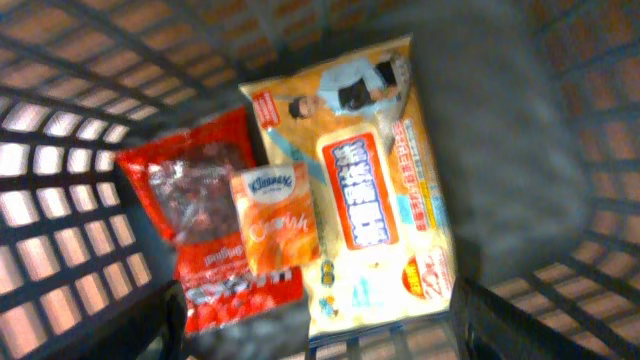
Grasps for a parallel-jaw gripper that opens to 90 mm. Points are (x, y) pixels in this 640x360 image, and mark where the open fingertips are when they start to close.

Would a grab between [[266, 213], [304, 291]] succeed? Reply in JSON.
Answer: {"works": false, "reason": "finger_hits_object"}

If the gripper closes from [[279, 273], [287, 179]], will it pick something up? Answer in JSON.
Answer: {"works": false, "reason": "finger_hits_object"}

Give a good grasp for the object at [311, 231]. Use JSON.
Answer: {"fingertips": [[233, 220], [327, 206]]}

